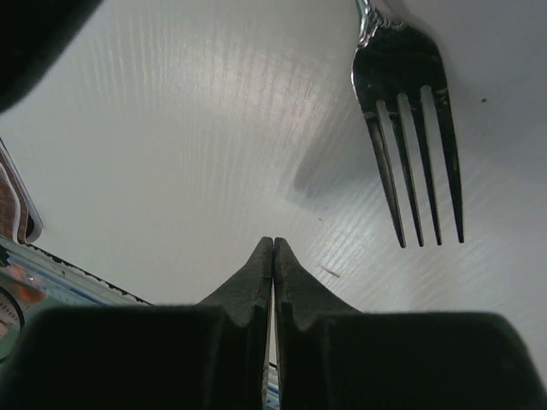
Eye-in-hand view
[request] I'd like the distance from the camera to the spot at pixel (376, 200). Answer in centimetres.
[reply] 13.9 cm.
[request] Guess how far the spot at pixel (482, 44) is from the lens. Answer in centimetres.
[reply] 9.0 cm.
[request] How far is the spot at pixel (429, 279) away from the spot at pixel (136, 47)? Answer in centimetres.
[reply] 16.4 cm.
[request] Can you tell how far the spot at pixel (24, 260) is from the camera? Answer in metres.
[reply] 0.366 m.
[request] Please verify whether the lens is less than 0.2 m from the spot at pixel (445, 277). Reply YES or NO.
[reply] YES.
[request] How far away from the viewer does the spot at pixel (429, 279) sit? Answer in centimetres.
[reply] 16.0 cm.
